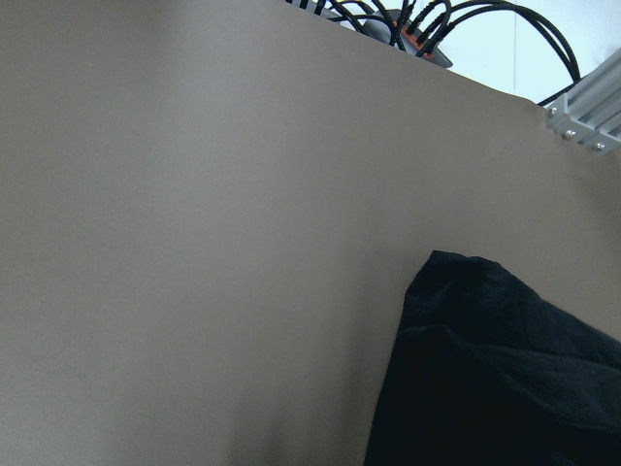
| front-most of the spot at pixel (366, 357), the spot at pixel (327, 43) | spot at pixel (366, 357) |
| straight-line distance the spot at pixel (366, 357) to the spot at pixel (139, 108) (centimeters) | 23.0 |
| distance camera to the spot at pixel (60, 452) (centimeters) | 22.2 |
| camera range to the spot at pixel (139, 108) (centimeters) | 31.7 |
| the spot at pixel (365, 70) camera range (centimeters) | 39.7 |
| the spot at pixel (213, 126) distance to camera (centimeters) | 32.8 |
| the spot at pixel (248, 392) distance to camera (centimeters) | 25.9 |
